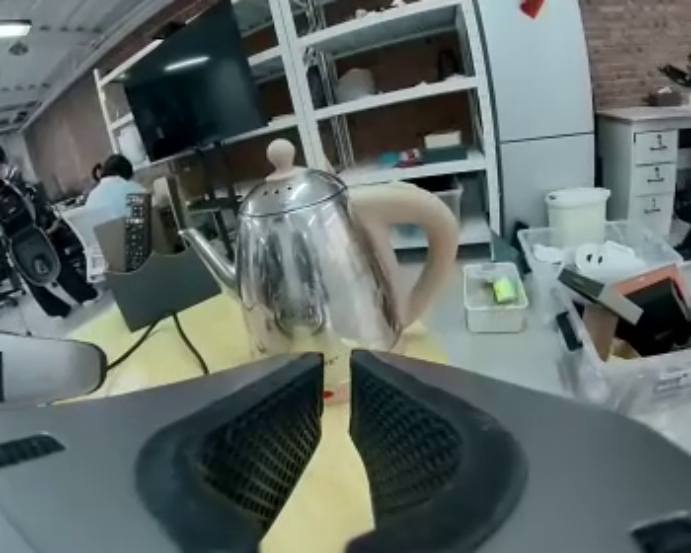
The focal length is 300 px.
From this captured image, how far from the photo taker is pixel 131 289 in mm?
401

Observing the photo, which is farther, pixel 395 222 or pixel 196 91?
pixel 196 91

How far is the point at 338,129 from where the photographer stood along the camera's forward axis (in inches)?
79.56

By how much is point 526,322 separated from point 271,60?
1.941m

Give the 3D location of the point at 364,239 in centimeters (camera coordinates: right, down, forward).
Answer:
(1.5, -2.9, 24.3)

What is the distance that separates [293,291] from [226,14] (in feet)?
5.219

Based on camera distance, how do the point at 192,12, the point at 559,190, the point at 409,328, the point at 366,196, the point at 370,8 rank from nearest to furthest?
the point at 366,196, the point at 409,328, the point at 559,190, the point at 370,8, the point at 192,12

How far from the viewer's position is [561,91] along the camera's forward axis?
1.117 meters

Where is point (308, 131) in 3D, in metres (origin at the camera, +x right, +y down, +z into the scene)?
(-0.209, -0.822, 1.562)

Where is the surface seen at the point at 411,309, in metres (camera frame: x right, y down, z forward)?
(0.064, 0.033, 0.294)

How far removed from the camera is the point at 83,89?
270.2cm

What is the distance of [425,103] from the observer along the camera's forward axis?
181.9cm

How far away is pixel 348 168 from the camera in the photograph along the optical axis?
6.447 ft

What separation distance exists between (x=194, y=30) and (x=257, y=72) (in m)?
0.571

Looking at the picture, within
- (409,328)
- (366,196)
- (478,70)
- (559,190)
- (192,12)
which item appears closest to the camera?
(366,196)

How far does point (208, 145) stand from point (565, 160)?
2052 millimetres

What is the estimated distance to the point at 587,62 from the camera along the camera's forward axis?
0.993 m

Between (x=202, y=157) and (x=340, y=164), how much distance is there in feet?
3.345

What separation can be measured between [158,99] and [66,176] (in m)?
4.083

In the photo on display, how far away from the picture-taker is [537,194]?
1.424 metres

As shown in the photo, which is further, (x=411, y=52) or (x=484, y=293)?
(x=411, y=52)

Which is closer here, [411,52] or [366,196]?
[366,196]

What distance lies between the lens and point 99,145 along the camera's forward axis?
306.0 centimetres
